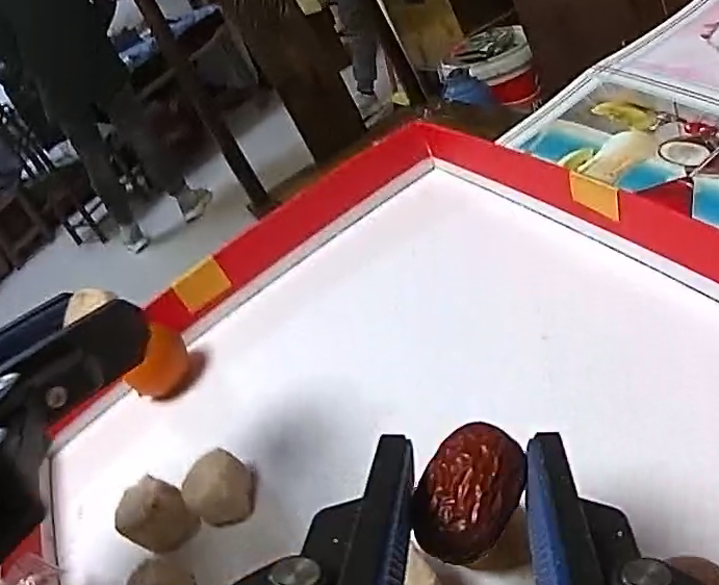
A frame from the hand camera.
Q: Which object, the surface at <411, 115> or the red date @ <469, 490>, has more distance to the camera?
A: the surface at <411, 115>
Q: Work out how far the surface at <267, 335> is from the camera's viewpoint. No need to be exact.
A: 28 cm
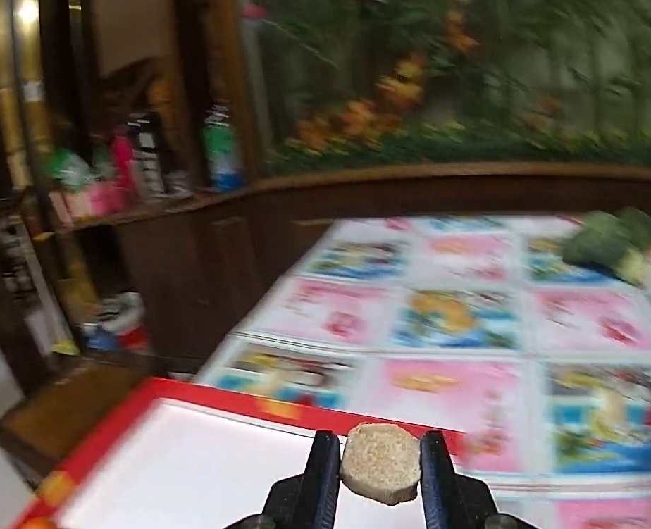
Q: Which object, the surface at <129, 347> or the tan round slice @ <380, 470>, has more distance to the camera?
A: the surface at <129, 347>
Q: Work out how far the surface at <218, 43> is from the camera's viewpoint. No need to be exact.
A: 137 cm
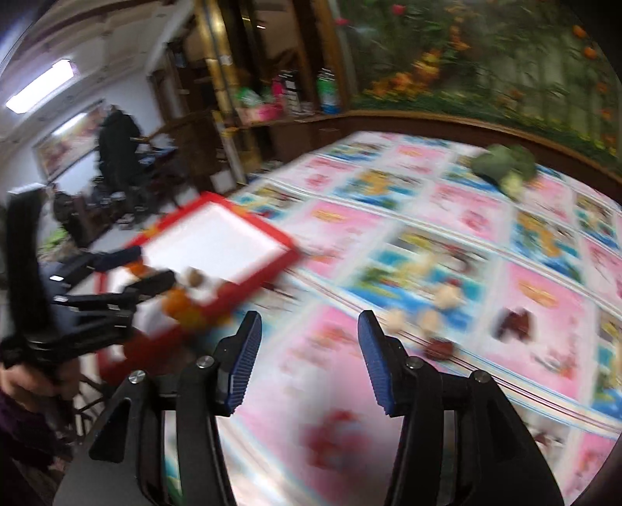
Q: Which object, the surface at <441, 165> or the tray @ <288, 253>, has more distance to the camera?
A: the surface at <441, 165>
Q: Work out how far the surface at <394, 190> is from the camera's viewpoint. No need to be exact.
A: 36 cm
